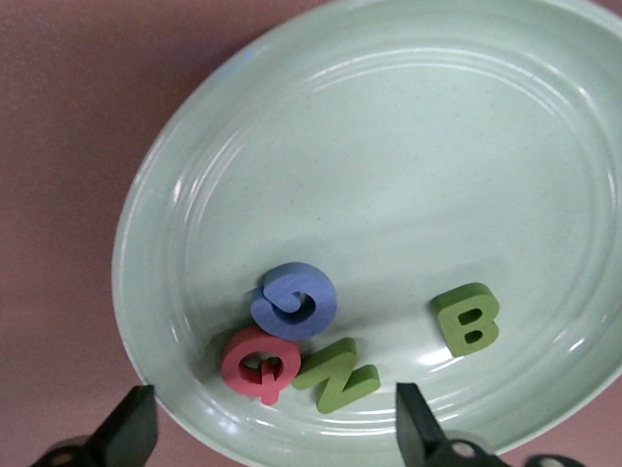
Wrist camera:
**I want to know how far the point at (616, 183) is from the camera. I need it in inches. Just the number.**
5.9

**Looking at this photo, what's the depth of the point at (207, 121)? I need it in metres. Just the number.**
0.119

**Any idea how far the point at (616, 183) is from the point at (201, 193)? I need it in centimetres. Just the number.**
14.6

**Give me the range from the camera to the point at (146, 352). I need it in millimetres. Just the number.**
144

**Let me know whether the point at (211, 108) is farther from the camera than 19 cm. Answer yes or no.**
No

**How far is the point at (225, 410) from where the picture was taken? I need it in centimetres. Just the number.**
17.1

